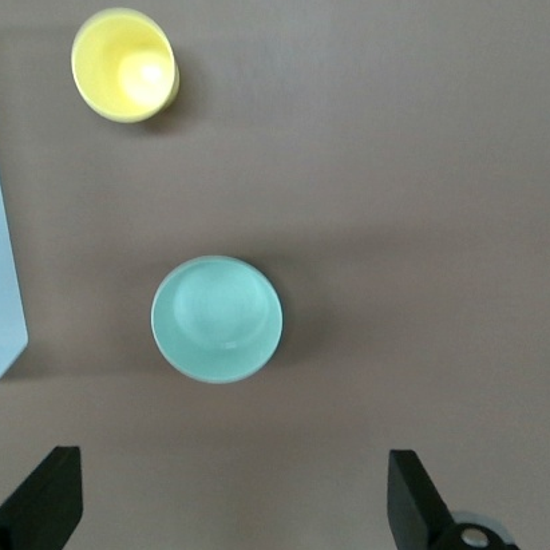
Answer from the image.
The lateral shift required before the jaws line up with the yellow cup at (122, 58) is 12.0cm to the left.
The distance separating the mint-green bowl at (217, 319) from the fingertips is 36.4cm.
Judging by the wrist camera, the tool tip reaches alignment with the yellow cup at (122, 58) by moving up.
